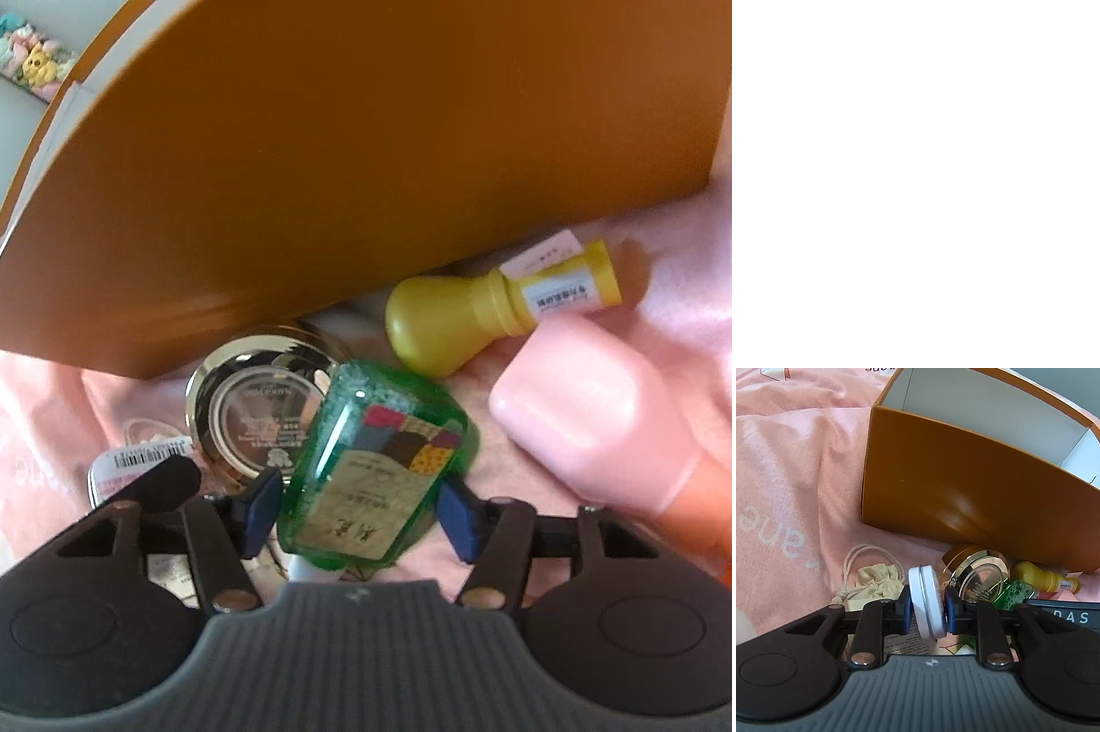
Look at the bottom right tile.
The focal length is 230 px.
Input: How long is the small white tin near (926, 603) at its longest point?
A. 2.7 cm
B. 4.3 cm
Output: B. 4.3 cm
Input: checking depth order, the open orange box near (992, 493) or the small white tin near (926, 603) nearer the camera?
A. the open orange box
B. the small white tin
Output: B. the small white tin
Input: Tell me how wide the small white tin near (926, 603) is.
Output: 1.5 cm
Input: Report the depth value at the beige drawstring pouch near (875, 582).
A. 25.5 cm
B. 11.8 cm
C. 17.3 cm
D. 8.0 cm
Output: C. 17.3 cm
